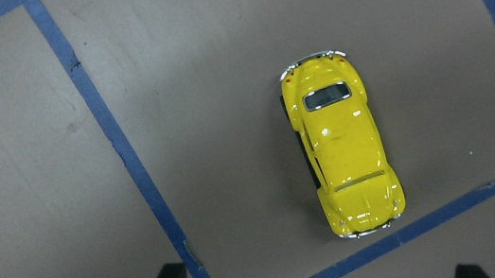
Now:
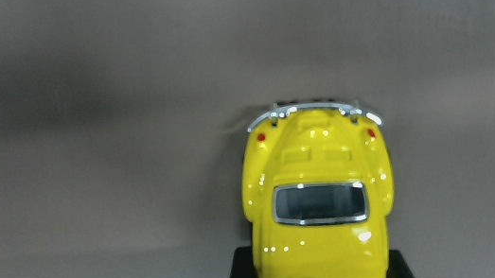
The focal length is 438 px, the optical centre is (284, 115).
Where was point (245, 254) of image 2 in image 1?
on the gripper
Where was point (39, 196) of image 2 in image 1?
[190, 118]
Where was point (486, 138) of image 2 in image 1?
[435, 1]
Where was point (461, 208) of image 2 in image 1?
[441, 51]
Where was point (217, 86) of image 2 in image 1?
[268, 20]
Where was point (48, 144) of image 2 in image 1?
[188, 84]
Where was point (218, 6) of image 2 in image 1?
out of view
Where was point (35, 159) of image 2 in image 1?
[183, 95]
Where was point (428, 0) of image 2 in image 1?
out of view
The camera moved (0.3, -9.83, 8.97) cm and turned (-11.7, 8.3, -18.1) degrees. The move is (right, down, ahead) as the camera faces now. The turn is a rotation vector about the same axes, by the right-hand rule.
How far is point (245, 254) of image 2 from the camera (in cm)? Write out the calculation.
Match in image 1: it moves with the camera, so can't triangulate
Depth by eye ≈ 15.1 cm
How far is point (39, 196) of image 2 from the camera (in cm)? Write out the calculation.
Match in image 1: (190, 118)
Lens distortion: small
With the camera's turn undone = (190, 118) rotated by (11.7, -8.3, 18.1) degrees = (137, -15)
Shift in y = -15 - 196 = -211 px
Pixels from centre = -15 - 115 = -130 px
Depth = (focal length · move down - pixels from centre · move ahead) / shift = (438 · (-9.83) - (-130) · 8.97) / (-211) = (-4305.54 - (-1166.1)) / (-211) = -3139.44 / (-211) = 14.9 cm
